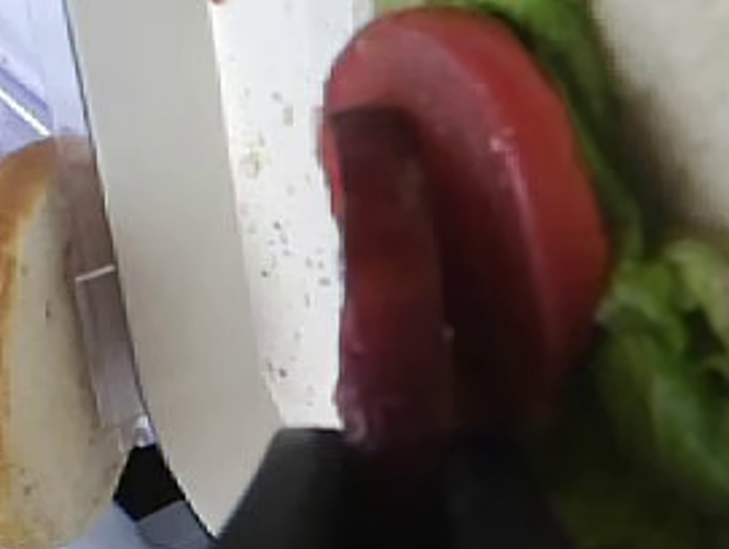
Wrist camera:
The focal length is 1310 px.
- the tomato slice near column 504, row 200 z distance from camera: 12.1 cm
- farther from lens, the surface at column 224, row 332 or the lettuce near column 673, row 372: The surface at column 224, row 332
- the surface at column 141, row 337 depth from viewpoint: 27.2 cm
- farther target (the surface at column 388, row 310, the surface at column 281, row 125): The surface at column 281, row 125
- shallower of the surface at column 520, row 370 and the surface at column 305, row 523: The surface at column 305, row 523
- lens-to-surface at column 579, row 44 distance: 13.0 cm
